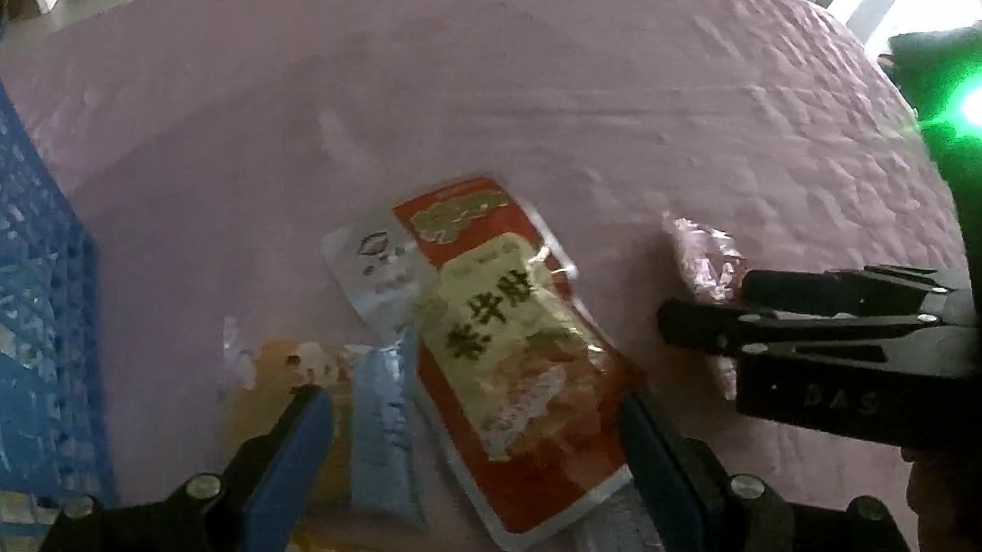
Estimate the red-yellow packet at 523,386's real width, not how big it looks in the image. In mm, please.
64 mm
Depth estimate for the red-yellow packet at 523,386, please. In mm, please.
144 mm
